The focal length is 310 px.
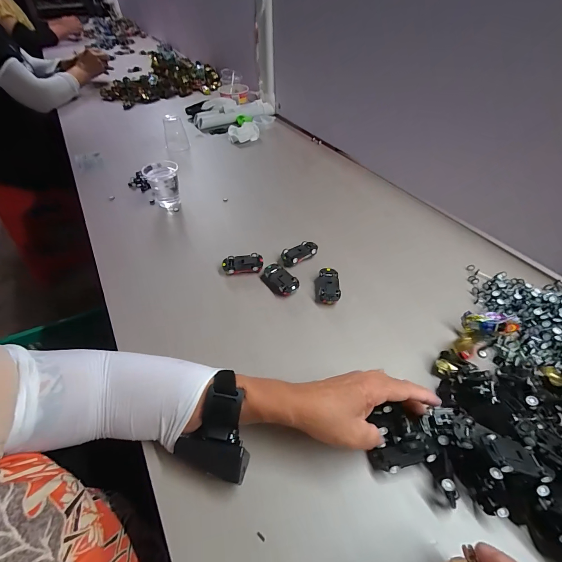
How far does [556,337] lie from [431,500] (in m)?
0.26

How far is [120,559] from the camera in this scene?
0.956 feet

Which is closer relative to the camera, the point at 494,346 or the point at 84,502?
the point at 84,502

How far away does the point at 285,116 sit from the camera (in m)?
0.96

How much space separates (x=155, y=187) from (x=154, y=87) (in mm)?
660

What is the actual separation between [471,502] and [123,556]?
341 millimetres

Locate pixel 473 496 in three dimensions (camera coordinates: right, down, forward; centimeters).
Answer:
(18.7, 20.9, 29.7)

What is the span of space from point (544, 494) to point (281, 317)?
32.7 cm

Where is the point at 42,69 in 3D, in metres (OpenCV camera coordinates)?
(-0.875, -0.774, 1.121)

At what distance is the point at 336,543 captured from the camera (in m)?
0.28

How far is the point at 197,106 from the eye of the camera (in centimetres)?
92.0

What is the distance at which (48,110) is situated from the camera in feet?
3.27

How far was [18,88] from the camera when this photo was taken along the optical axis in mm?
937

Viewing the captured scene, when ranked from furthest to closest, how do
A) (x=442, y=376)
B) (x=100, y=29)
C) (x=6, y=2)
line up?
(x=100, y=29) > (x=6, y=2) > (x=442, y=376)

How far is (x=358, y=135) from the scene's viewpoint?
3.259 ft

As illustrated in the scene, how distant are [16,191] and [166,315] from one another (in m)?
1.17

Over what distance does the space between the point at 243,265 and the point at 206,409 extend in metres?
0.25

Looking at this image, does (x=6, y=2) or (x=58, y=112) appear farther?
(x=6, y=2)

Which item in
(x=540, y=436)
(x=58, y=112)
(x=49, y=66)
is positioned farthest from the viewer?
(x=49, y=66)

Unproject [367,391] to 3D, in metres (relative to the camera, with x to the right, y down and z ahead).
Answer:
(0.081, 0.103, 0.287)

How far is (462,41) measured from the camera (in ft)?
2.38

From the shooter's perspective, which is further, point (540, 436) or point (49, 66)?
point (49, 66)

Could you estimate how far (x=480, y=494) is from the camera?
295 mm
